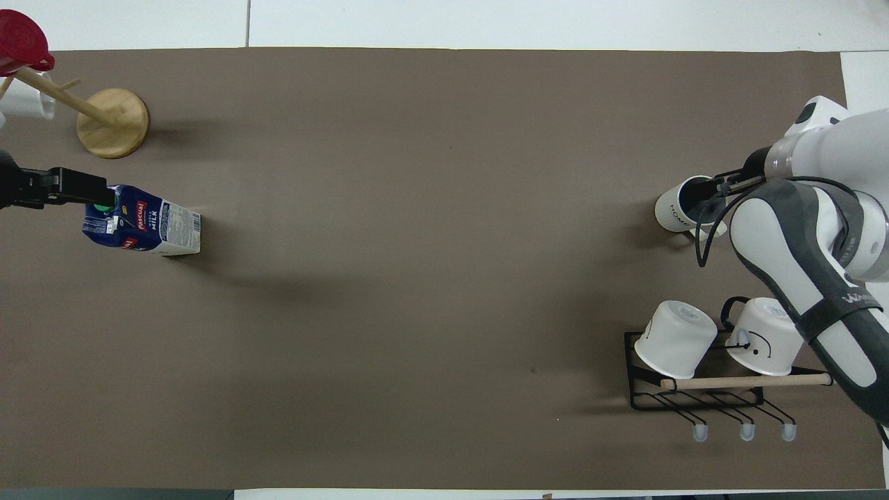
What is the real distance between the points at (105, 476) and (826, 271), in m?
1.06
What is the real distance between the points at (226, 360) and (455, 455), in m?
0.43
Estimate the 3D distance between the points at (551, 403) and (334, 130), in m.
0.63
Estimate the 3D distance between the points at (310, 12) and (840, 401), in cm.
119.0
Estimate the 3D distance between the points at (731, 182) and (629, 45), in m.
0.38
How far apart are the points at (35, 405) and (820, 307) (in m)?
1.14
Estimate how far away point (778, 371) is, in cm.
69.9
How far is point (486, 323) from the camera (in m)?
0.84
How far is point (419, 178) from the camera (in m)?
0.88
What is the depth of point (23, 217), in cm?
87.3
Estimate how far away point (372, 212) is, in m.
0.87
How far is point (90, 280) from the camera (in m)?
0.85
